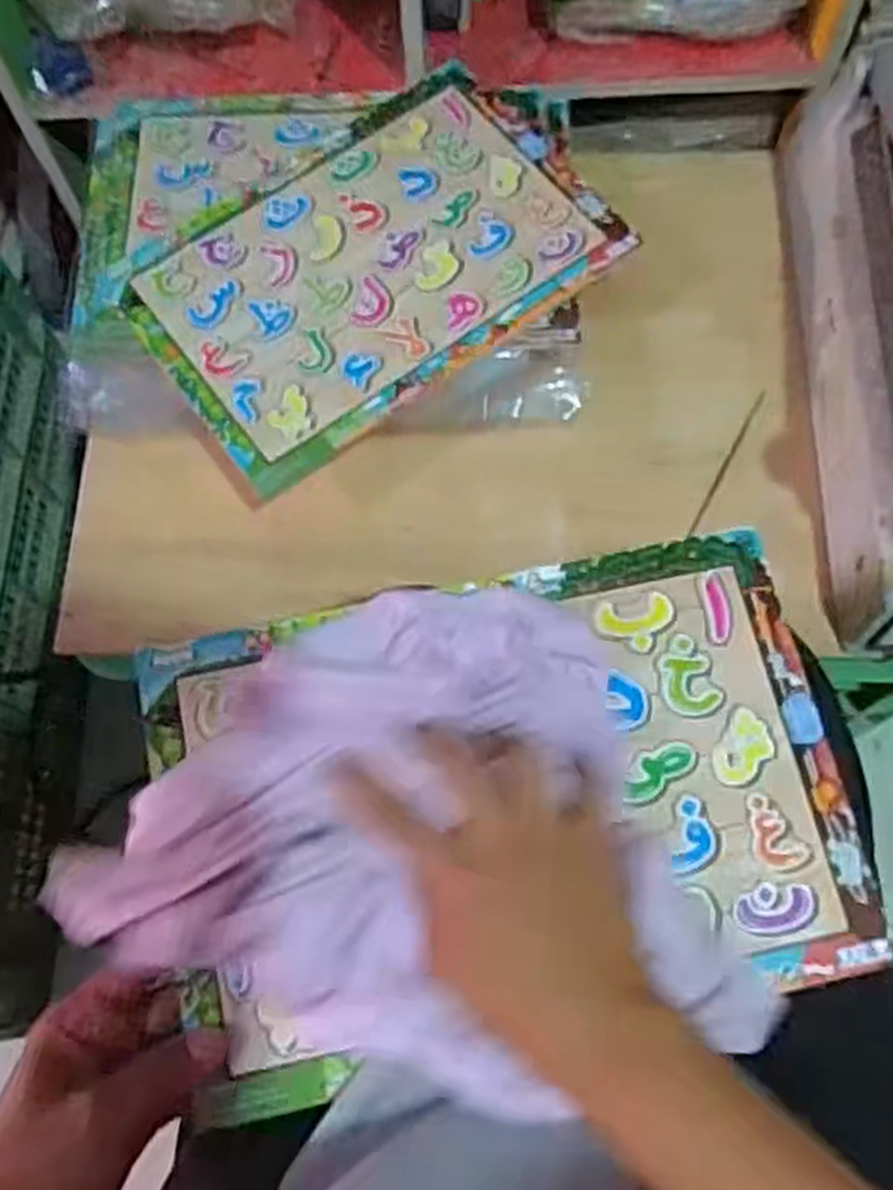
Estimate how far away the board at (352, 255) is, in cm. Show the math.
Opposite edges: (195, 412), (565, 150)
Actual size ≈ 30.4 cm
Size in pixels = √((565 − 195)² + (412 − 150)²) = 453 px
Focal length ≈ 950 px
Depth = focal length × actual size / size in pixels = 950 × 30.4 / 453 = 63.8 cm
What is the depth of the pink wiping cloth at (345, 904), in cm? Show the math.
Opposite edges: (41, 900), (701, 904)
Actual size ≈ 28.1 cm
Size in pixels = √((701 − 41)² + (904 − 900)²) = 660 px
Depth = focal length × actual size / size in pixels = 950 × 28.1 / 660 = 40.4 cm
